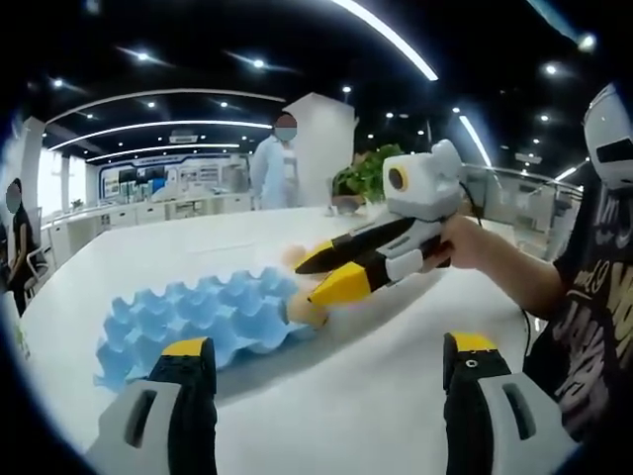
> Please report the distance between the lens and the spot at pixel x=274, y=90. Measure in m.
About 3.212 m.
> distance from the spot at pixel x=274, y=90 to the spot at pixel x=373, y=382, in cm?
About 445.9 cm.
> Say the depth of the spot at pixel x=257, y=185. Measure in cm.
About 172.3 cm.
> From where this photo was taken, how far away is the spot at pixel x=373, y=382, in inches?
About 5.5 in.
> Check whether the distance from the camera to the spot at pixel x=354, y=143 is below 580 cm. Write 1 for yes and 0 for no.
1
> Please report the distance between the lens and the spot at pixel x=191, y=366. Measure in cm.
About 6.6 cm.
